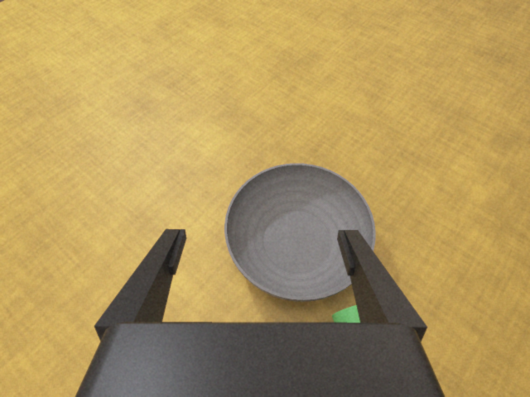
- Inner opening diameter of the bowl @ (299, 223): 12.4 centimeters
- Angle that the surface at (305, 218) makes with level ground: 0°
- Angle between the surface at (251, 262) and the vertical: 54°
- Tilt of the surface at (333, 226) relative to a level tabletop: 25°
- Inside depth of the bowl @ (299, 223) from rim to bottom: 3.5 centimeters
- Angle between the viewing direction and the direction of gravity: 30°
